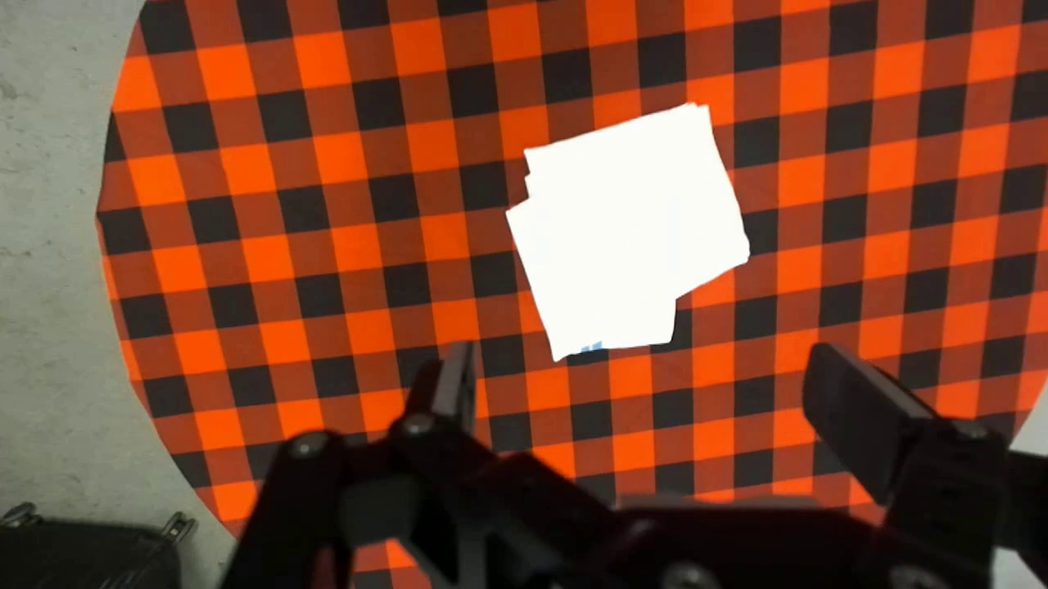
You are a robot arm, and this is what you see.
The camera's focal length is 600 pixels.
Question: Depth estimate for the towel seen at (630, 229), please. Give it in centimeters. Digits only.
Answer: 55.0

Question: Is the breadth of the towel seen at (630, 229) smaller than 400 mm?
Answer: yes

